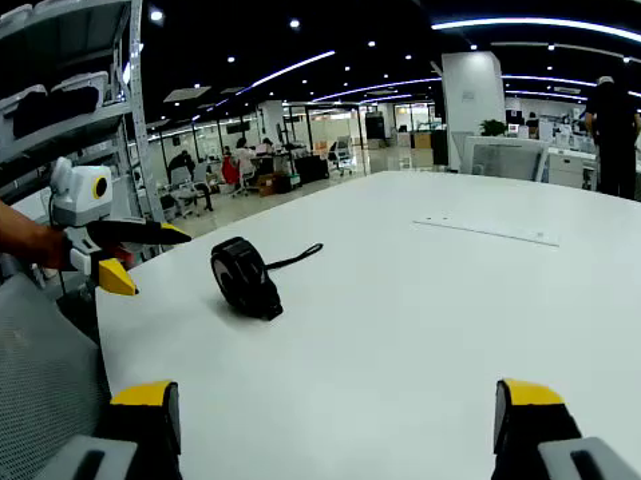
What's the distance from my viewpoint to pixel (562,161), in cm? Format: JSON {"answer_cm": 223.8}
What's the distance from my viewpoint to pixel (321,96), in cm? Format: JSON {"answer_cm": 591.0}
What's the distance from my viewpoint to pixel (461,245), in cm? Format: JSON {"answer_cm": 42.2}
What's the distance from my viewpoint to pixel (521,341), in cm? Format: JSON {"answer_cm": 20.9}
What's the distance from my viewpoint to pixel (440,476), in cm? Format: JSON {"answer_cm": 11.9}
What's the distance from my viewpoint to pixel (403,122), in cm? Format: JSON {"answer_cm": 569.7}
